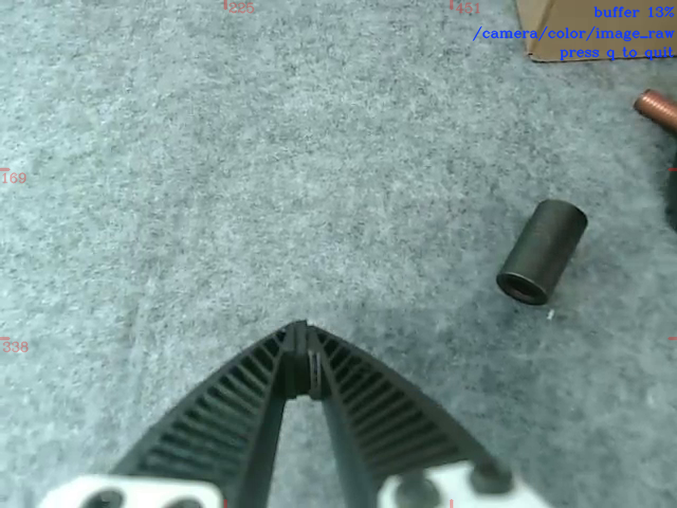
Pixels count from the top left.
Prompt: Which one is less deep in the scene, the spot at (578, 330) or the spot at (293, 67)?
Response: The spot at (578, 330) is nearer.

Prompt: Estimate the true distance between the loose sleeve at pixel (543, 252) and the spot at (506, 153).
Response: My estimate is 0.05 metres.

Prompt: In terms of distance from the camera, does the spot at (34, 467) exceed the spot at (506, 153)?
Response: No

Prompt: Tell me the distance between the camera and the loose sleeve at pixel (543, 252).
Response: I'd estimate 0.16 metres.

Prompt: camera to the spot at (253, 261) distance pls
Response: Close to 0.18 metres.

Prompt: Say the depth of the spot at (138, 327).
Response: Roughly 0.17 metres.

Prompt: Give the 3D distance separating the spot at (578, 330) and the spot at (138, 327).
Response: Close to 0.15 metres.

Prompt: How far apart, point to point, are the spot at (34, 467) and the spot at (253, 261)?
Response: Estimated: 0.10 metres.

